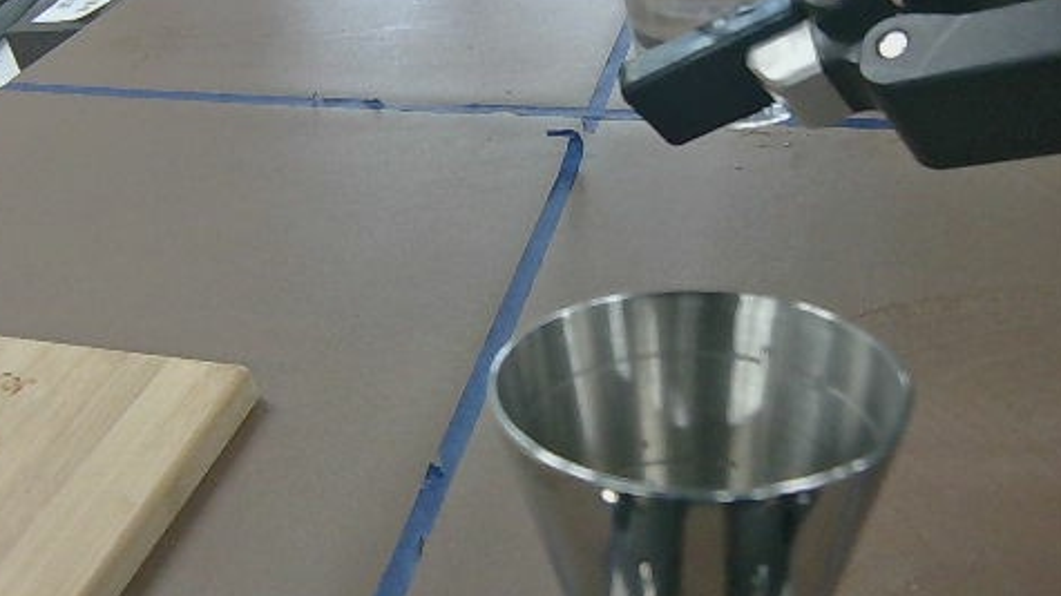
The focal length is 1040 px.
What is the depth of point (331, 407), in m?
0.415
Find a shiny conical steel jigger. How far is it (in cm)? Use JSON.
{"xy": [706, 438], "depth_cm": 21.2}
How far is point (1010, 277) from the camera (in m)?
0.453
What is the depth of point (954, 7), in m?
0.184
